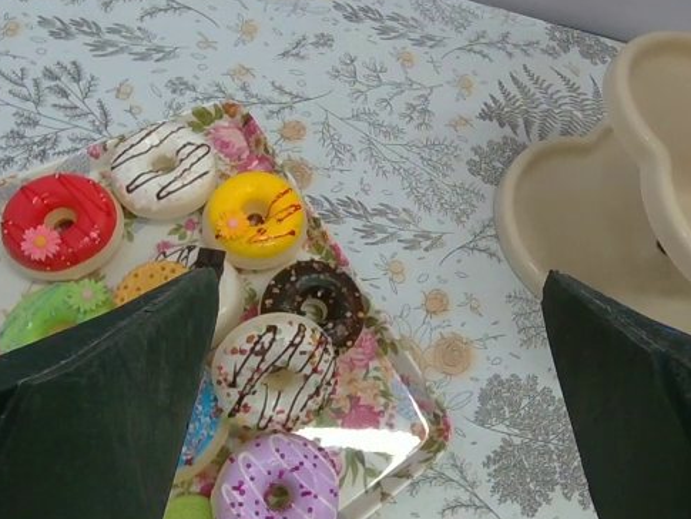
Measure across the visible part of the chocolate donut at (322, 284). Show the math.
Real size ≈ 6.3 cm
Opposite edges: (275, 276), (364, 321)
Size in the image = √((364 − 275)² + (321 − 276)²) = 100 px
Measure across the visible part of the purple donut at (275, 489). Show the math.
Real size ≈ 6.7 cm
Opposite edges: (212, 494), (338, 494)
Size in the image = 338 − 212 = 126 px
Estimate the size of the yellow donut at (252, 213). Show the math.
Real size ≈ 6.7 cm
Opposite edges: (221, 184), (292, 255)
Size in the image = √((292 − 221)² + (255 − 184)²) = 100 px
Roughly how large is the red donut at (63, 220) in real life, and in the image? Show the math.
Real size ≈ 6.5 cm
Opposite edges: (62, 174), (62, 278)
Size in the image = 278 − 174 = 104 px
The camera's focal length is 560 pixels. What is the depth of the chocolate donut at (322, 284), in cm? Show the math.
Depth = focal length × real size / size in the image = 560 × 6.3 / 100 = 35.3 cm
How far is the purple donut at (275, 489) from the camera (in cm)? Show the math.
Depth = focal length × real size / size in the image = 560 × 6.7 / 126 = 29.8 cm
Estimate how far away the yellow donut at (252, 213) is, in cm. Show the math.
Depth = focal length × real size / size in the image = 560 × 6.7 / 100 = 37.5 cm
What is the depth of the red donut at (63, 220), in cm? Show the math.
Depth = focal length × real size / size in the image = 560 × 6.5 / 104 = 35.0 cm
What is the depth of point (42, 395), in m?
0.074
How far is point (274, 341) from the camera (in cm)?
29.6
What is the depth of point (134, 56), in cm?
43.6
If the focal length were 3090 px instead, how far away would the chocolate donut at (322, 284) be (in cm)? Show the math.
Depth = focal length × real size / size in the image = 3090 × 6.3 / 100 = 194.7 cm
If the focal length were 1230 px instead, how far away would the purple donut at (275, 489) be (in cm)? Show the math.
Depth = focal length × real size / size in the image = 1230 × 6.7 / 126 = 65.4 cm
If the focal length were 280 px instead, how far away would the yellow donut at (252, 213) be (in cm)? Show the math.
Depth = focal length × real size / size in the image = 280 × 6.7 / 100 = 18.8 cm
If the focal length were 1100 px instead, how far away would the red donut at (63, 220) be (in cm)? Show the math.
Depth = focal length × real size / size in the image = 1100 × 6.5 / 104 = 68.8 cm
